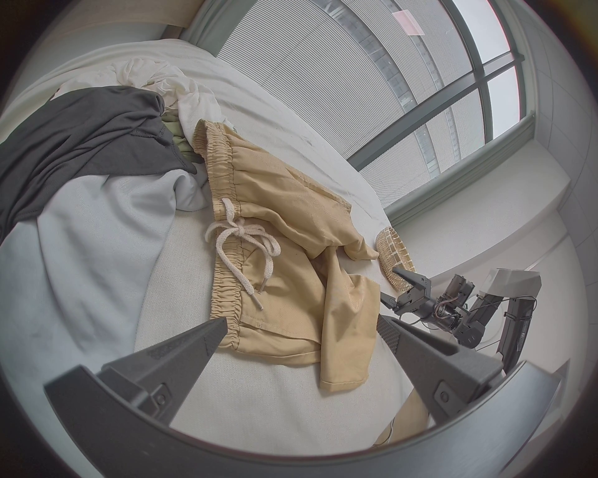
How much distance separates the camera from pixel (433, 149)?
1157 millimeters from the camera.

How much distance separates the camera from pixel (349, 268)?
366 millimeters from the camera.

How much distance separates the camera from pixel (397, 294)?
500 millimeters from the camera.

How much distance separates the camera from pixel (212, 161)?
156 millimeters from the camera.

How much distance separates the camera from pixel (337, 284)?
219 millimeters from the camera.

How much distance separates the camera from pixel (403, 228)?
1855 millimeters from the camera.

